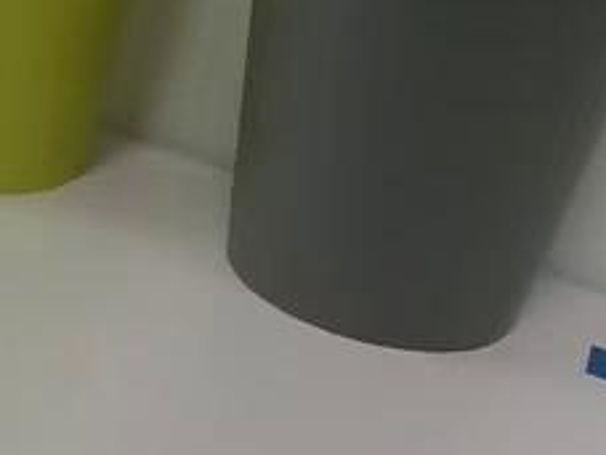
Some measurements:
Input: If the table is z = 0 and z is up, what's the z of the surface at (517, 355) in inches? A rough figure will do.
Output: 0 inches
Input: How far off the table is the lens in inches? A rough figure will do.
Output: 8 inches
